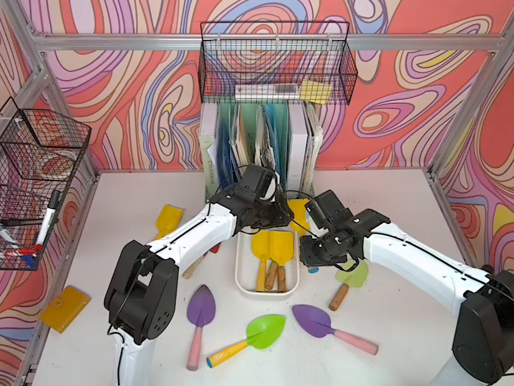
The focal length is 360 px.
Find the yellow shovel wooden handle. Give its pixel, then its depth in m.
(282, 276), 0.958 m
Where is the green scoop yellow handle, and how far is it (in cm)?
(263, 331), 88.0 cm
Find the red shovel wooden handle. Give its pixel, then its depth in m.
(188, 272), 0.944 m
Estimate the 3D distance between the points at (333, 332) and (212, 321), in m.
0.299
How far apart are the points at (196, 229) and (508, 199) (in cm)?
81.7
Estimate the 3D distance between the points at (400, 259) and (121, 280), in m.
0.426
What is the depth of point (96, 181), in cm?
123.1
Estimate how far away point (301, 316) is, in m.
0.901
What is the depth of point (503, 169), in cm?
93.4
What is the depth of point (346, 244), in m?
0.620
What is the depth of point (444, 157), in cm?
120.1
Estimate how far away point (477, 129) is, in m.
1.045
